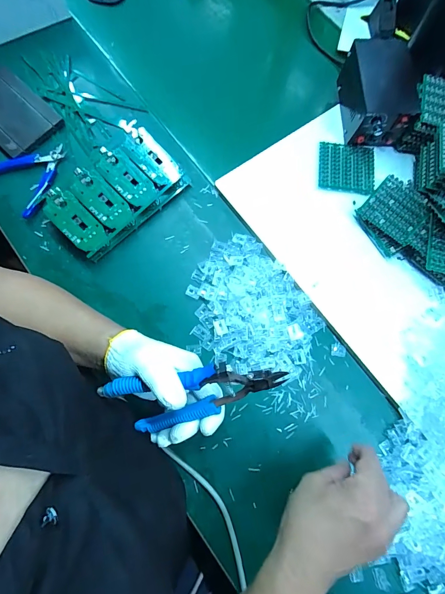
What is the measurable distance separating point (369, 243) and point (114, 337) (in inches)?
15.22

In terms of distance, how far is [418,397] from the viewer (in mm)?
426

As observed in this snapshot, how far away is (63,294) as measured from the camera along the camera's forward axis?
1.340 ft

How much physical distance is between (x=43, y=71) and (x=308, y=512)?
0.702 m

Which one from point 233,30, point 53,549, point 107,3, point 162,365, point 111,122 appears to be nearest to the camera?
point 53,549

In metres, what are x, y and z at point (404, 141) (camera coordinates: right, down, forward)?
(0.289, -0.245, 0.530)

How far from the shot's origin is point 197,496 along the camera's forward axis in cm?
40.9

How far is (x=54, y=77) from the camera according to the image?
0.528 m

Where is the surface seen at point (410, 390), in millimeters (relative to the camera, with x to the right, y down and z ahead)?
(247, 123, 432)

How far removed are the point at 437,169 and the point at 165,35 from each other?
1.857 ft

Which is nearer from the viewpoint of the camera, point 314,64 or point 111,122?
point 111,122

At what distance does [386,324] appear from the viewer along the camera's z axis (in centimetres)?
46.9

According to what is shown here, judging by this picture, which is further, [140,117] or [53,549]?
[140,117]

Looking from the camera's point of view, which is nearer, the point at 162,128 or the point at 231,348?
the point at 231,348

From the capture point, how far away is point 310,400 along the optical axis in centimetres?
44.3

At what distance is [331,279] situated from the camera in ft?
1.638

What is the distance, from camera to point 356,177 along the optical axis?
0.522m

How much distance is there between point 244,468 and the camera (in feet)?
1.370

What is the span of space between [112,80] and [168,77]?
0.221 metres

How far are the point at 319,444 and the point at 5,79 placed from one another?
0.700 meters

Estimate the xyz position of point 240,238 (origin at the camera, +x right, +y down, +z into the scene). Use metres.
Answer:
(0.026, -0.085, 0.487)

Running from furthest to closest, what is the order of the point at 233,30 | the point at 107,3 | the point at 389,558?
the point at 233,30 > the point at 107,3 > the point at 389,558

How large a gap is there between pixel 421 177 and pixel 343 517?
47.3 centimetres
